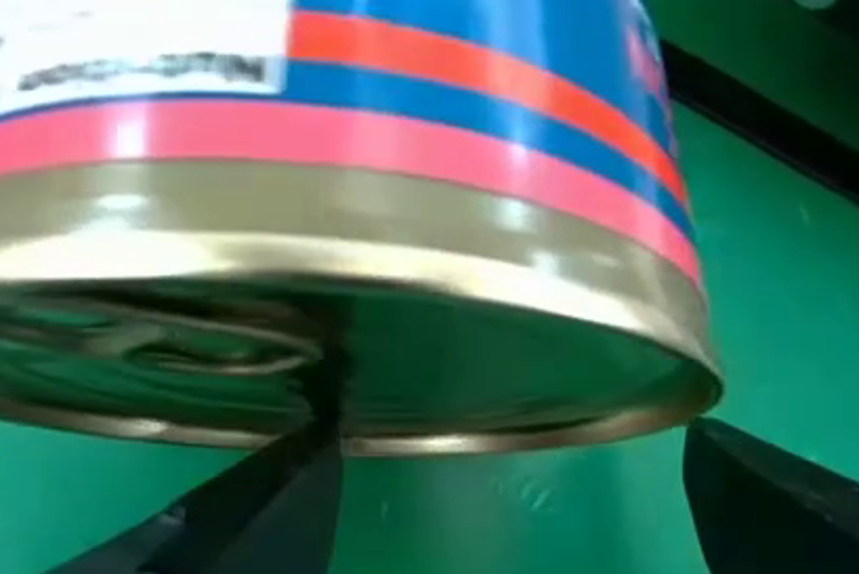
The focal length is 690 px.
The blue-and-red-labelled tin seen at column 274, row 169 sits 7.0 centimeters from the gripper's fingertips.
